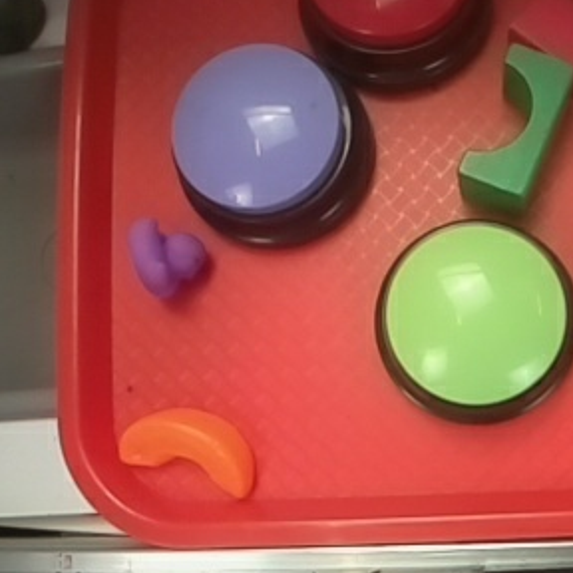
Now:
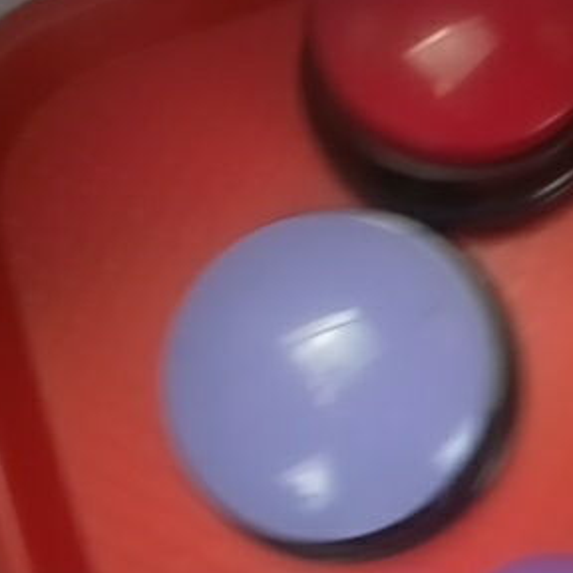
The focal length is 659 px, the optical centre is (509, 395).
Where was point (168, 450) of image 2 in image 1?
[169, 161]
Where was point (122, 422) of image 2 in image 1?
[150, 139]
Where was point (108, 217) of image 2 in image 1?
[179, 27]
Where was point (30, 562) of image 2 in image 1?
[78, 192]
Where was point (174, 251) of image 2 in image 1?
[208, 55]
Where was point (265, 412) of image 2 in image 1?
[217, 134]
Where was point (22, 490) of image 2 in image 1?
[86, 155]
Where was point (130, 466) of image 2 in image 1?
[147, 163]
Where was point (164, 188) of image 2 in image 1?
[214, 20]
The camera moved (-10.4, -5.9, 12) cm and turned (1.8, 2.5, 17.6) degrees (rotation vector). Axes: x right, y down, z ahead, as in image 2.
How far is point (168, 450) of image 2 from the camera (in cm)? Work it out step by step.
Same point in image 1: (169, 161)
Lens distortion: too large to triangulate
Depth by eye ≈ 16.9 cm
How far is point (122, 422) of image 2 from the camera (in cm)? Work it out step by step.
Same point in image 1: (150, 139)
Lens distortion: too large to triangulate
Depth by eye ≈ 17.0 cm
